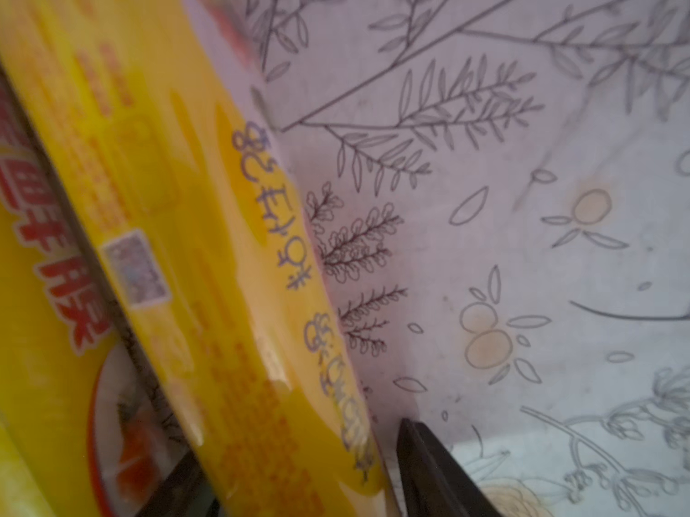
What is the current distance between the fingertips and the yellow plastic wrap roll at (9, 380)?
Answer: Something like 77 millimetres.
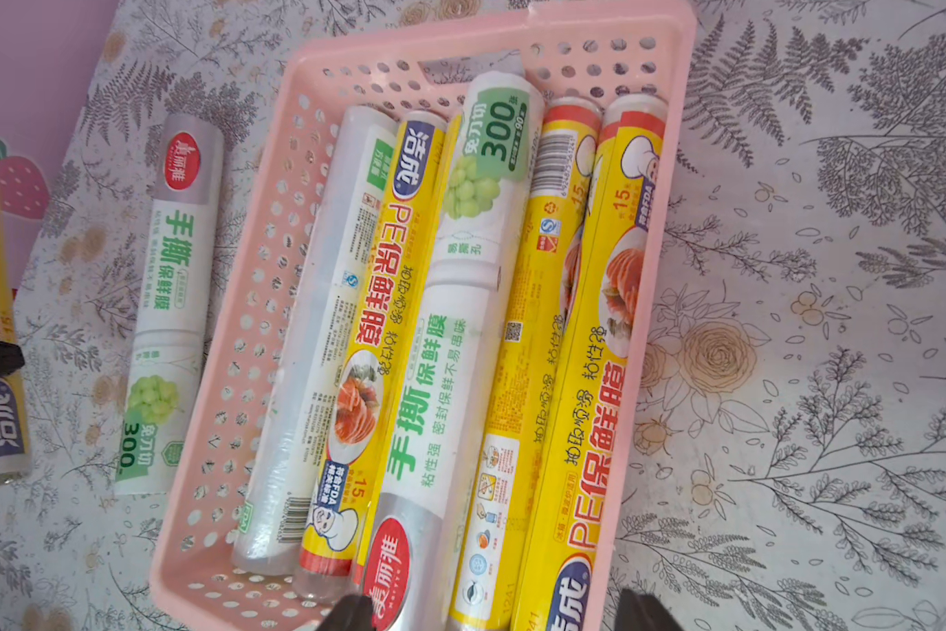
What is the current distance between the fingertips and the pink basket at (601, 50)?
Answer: Something like 266 millimetres.
